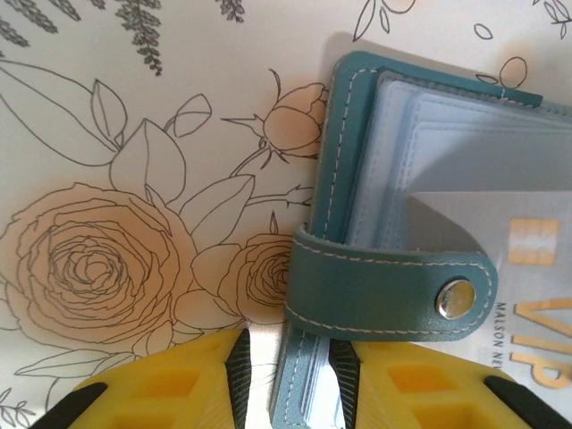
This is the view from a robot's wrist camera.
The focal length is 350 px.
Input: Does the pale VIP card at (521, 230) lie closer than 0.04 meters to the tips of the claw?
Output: Nope.
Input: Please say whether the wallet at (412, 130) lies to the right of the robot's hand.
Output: Yep.
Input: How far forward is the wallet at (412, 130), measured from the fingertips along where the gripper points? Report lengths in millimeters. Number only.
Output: 10
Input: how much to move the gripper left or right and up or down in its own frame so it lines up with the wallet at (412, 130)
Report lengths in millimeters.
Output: 26 right, 55 up
